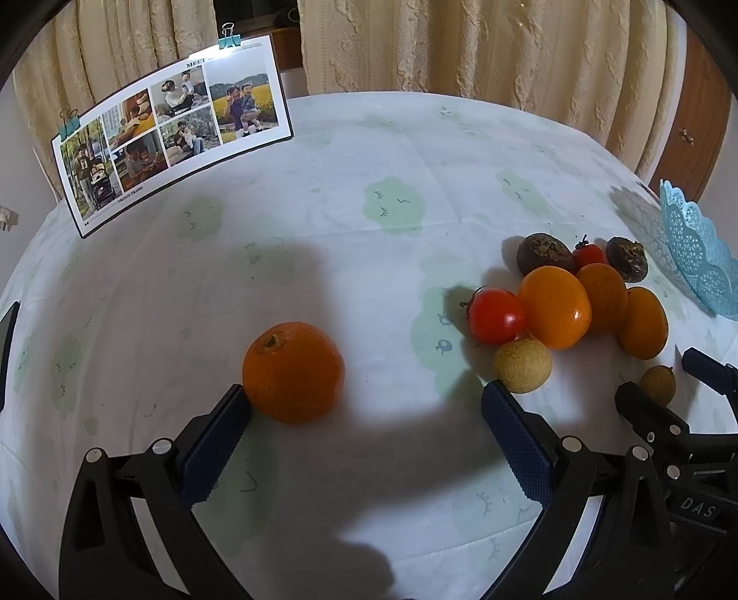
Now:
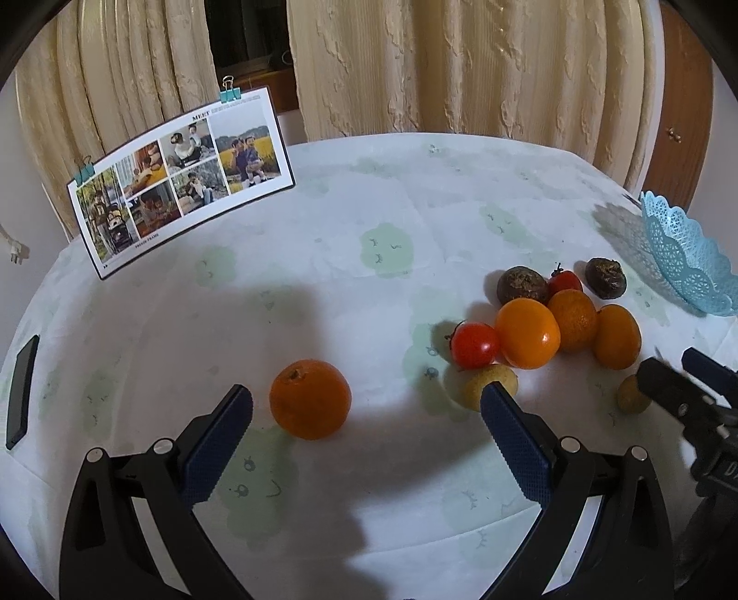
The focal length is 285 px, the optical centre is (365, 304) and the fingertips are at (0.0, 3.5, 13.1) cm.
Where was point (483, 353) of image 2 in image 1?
[507, 326]
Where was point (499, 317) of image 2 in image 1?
[524, 286]
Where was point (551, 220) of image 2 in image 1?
[570, 195]
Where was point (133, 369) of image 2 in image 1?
[103, 331]
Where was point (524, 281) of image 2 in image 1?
[550, 249]
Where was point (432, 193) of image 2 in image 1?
[444, 153]
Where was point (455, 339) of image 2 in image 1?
[473, 307]
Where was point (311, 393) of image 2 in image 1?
[292, 367]
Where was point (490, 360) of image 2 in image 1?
[514, 335]
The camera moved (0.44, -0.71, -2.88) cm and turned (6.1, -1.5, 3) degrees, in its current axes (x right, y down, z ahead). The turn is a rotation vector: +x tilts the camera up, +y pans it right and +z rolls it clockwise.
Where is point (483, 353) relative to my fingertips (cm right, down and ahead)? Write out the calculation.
Match in image 1: (507, 326)
Lens distortion: too large to triangulate
Depth by eye ~ 13.7 cm
Right of the camera ~ 6.1 cm
Down from the camera ~ 2.5 cm
From the fingertips = (right, down, depth) - fingertips = (6.1, 2.5, 13.7) - (0.0, 3.5, 13.1) = (6.1, -1.0, 0.6) cm
Between the fingers? no
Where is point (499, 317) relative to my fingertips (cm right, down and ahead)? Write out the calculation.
Match in image 1: (524, 286)
Lens distortion: too large to triangulate
Depth by eye ~ 14.6 cm
Right of the camera ~ 7.5 cm
Down from the camera ~ 0.7 cm
From the fingertips = (right, down, depth) - fingertips = (7.5, 0.7, 14.6) - (0.0, 3.5, 13.1) = (7.5, -2.8, 1.5) cm
Between the fingers? no
